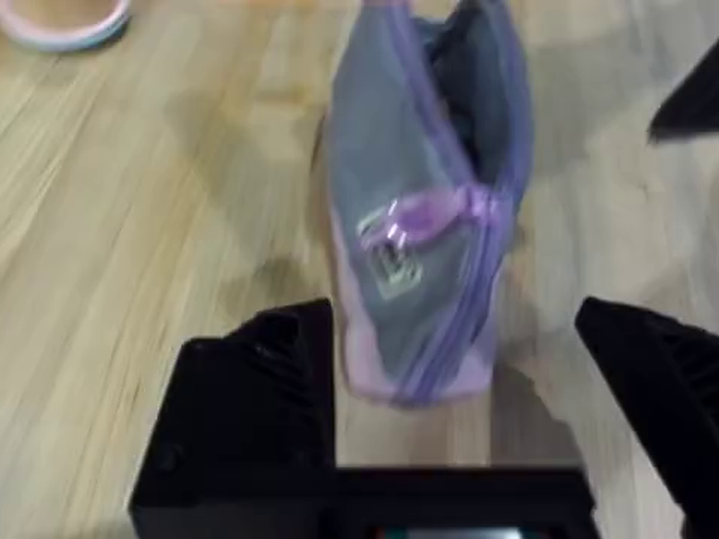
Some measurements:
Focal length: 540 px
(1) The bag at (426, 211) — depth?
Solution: I'd say 22.0 cm.
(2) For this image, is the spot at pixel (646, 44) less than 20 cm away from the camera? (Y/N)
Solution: N.
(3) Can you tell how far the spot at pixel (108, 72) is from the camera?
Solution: I'd estimate 33.7 cm.
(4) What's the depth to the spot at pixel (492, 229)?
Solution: Depth: 20.9 cm.
